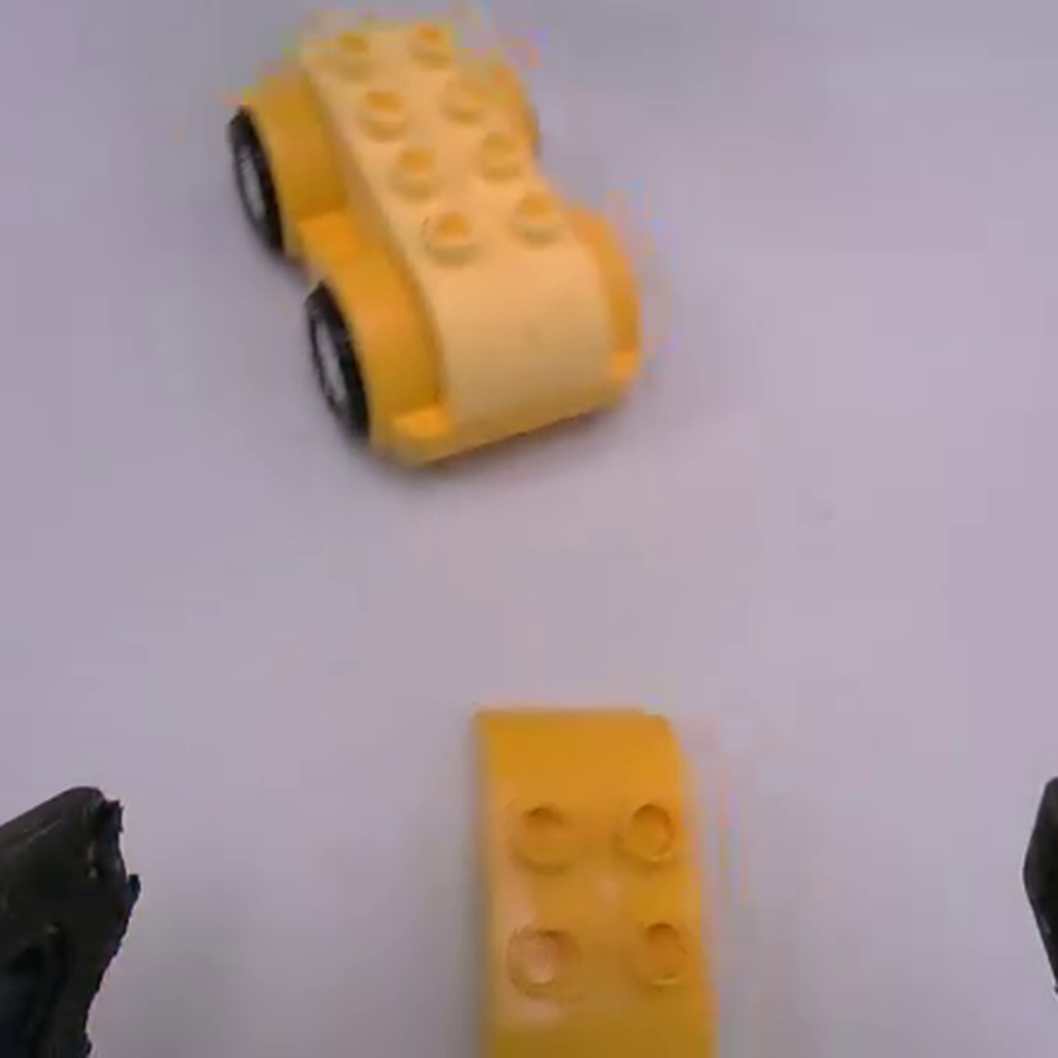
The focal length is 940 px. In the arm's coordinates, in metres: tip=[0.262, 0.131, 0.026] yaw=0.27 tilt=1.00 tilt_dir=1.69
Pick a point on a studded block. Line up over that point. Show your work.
Studded block: at (596, 890)
Where the gripper would land: (511, 894)
Offset right in the picture ≈ 0.013 m
Offset up in the picture ≈ 0.001 m
Picture right, in the arm's axes = (cos(yaw), sin(yaw)) = (cos(0.27), sin(0.27)) = (0.964, 0.267)
Picture up, in the arm's axes = (-sin(yaw), cos(yaw)) = (-0.267, 0.964)
Move = offset right × picture right + offset up × picture up = 0.013 × (0.964, 0.267) + 0.001 × (-0.267, 0.964) = (0.012, 0.004) m
Target = tip + move = (0.262, 0.131) + (0.012, 0.004) = (0.274, 0.135) m
Distance to move = √(0.012² + 0.004²) = 0.013 m
Lined up before the move (within 0.02 m)? 0.013 < 0.02, so yes
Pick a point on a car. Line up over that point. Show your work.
Car: at (437, 237)
Where the gripper would land: (511, 894)
Offset right in the picture ≈ -0.019 m
Offset up in the picture ≈ 0.100 m
Picture right, in the arm's axes = (cos(yaw), sin(yaw)) = (cos(0.27), sin(0.27)) = (0.964, 0.267)
Picture up, in the arm's axes = (-sin(yaw), cos(yaw)) = (-0.267, 0.964)
Move = offset right × picture right + offset up × picture up = -0.019 × (0.964, 0.267) + 0.100 × (-0.267, 0.964) = (-0.045, 0.091) m
Target = tip + move = (0.262, 0.131) + (-0.045, 0.091) = (0.217, 0.222) m
Distance to move = √((-0.045)² + 0.091²) = 0.102 m
Lined up before the move (within 0.02 m)? 0.102 ≥ 0.02, so no
